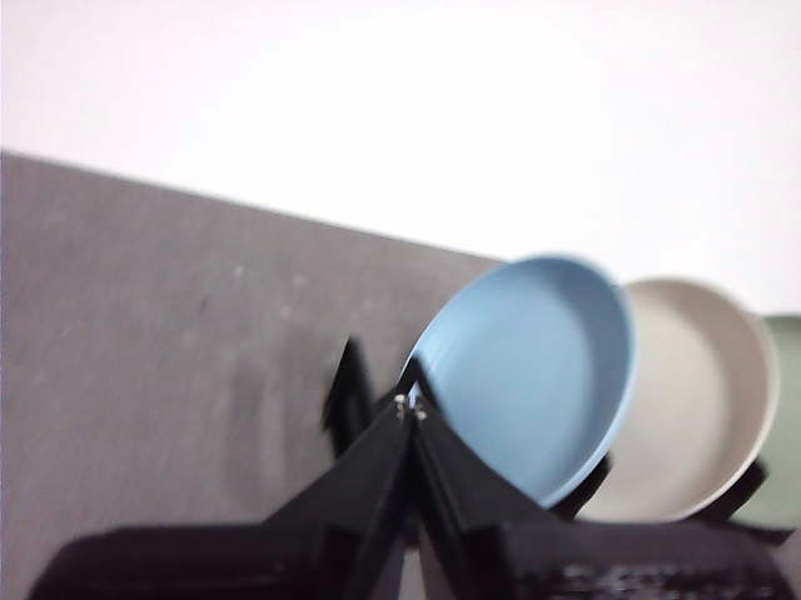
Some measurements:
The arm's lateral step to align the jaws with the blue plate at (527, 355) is 9 centimeters right.
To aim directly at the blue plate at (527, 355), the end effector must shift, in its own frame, down.
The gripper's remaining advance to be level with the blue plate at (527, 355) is 27 centimeters.
